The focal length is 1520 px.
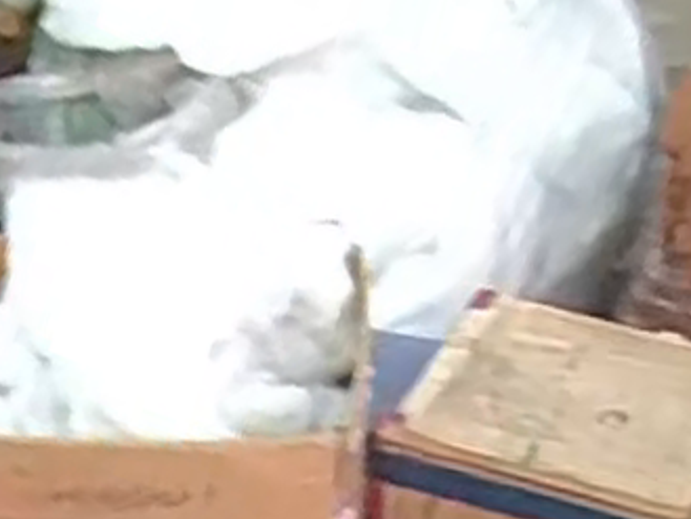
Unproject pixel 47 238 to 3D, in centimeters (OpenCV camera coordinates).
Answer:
(-19.1, -1.3, 96.9)

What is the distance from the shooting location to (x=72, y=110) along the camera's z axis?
7.673ft

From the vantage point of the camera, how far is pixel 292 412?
3.068 feet

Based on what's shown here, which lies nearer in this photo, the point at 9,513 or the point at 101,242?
the point at 9,513

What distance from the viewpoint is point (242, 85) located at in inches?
85.73

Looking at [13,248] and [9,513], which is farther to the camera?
[13,248]

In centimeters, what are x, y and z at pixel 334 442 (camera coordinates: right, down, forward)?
(-0.6, 10.4, 85.8)

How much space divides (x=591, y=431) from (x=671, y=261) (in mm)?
1089

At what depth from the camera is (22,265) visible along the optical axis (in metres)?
0.976

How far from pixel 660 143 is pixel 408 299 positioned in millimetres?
397

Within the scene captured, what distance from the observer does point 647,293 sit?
2126 millimetres

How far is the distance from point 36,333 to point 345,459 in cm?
23.2

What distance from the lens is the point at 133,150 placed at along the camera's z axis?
2100 millimetres

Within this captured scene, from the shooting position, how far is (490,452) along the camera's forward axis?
96.6 cm

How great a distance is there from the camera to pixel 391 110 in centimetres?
232.7

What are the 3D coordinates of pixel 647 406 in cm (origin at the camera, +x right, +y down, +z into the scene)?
(20.1, 9.8, 101.0)

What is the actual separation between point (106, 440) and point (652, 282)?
1359mm

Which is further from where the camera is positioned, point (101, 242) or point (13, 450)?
point (101, 242)

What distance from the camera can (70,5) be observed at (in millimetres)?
2406

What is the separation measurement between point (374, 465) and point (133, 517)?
173 millimetres

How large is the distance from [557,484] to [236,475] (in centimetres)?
21.5
